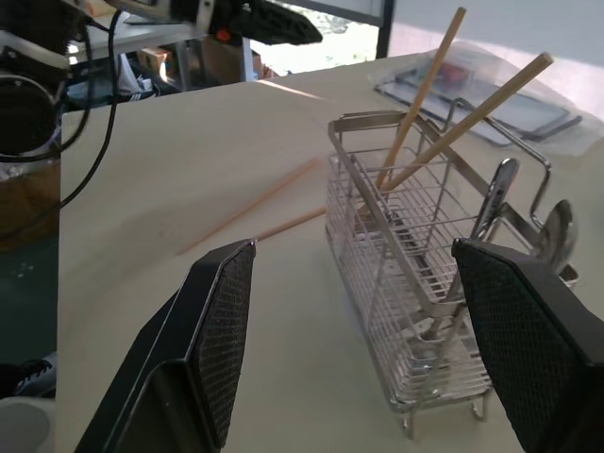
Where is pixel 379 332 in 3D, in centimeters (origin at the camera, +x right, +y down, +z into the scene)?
(7.0, 9.0, 31.4)

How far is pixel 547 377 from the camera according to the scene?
63 millimetres

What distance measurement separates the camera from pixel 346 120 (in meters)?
0.309

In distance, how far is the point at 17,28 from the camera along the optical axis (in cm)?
28.0

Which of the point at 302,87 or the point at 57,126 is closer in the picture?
the point at 57,126

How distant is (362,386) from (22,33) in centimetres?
38.0

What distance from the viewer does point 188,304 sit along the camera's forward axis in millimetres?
67

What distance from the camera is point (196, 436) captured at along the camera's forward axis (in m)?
0.064

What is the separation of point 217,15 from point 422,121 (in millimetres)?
208

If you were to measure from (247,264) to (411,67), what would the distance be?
78.3 centimetres

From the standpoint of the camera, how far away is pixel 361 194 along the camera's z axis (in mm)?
262

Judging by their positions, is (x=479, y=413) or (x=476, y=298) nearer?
(x=476, y=298)

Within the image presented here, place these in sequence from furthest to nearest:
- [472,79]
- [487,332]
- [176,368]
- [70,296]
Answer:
[472,79] > [70,296] > [487,332] > [176,368]

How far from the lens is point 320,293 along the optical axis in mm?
359

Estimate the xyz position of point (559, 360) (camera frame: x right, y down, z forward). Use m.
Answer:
(0.043, 0.022, 0.060)

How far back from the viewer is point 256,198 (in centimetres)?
47.4

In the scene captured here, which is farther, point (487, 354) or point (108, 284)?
point (108, 284)

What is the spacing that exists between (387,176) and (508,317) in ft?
0.963

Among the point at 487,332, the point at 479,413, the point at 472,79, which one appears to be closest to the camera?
the point at 487,332

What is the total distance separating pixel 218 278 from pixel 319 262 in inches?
12.59

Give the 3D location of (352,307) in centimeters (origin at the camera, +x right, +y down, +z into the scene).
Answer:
(5.2, 7.6, 34.7)

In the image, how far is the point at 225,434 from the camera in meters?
0.071

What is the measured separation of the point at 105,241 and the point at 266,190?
0.658 ft
